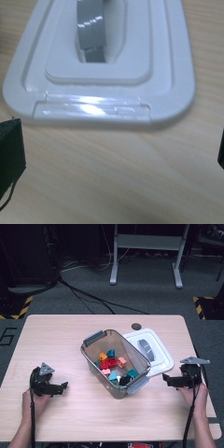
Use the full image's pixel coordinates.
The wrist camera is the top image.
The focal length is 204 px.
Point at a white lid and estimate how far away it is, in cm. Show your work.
Location: (100, 70)
Opposite edges: (10, 64), (192, 64)
Apparent size = 192 - 10 = 182 px
Physical size ≈ 17.1 cm
Depth = focal length · physical size / apparent size = 204 · 17.1 / 182 = 19.2 cm
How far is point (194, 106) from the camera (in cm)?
16.9
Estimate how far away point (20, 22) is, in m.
0.248
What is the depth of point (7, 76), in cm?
18.9
